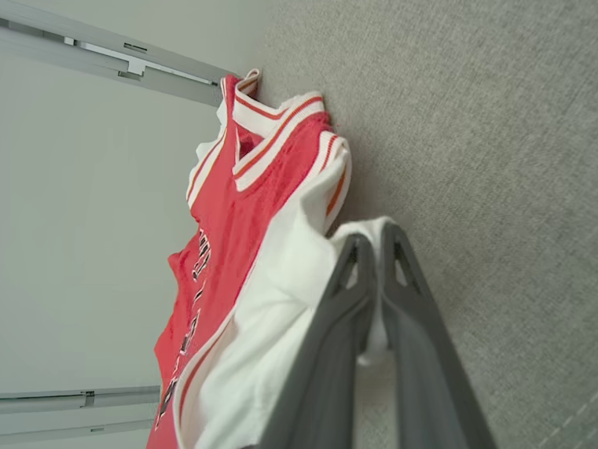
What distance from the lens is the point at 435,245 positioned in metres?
0.140

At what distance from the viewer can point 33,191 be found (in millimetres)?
842

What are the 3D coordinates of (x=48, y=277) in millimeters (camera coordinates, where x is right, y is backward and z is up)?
(-568, -981, -119)

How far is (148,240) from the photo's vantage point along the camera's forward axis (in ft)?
3.205

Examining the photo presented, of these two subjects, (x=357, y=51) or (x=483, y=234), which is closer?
(x=483, y=234)

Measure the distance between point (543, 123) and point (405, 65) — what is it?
6.8 cm

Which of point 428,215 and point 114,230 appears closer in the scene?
point 428,215

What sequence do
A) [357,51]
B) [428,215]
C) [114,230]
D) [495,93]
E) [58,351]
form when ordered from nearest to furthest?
[495,93] → [428,215] → [357,51] → [114,230] → [58,351]

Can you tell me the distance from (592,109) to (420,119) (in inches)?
2.49

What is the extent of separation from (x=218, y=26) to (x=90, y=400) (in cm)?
115.6

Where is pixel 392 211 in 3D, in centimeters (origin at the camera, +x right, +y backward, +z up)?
(3.9, -16.0, 0.6)

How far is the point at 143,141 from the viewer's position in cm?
82.3

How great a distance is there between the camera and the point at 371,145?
0.172 metres

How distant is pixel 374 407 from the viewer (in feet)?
0.556

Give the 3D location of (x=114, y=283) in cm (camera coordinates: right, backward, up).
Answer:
(-44.8, -103.9, -14.3)

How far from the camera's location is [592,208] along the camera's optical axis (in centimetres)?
9.6

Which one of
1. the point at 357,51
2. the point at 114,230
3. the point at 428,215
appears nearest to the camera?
the point at 428,215

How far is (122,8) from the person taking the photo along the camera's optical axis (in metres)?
0.670

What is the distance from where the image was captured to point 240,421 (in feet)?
0.470

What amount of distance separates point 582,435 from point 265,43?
1.049 feet

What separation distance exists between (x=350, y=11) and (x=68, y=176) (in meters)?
0.801

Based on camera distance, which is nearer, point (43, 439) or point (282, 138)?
point (282, 138)

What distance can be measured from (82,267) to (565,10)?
3.505ft
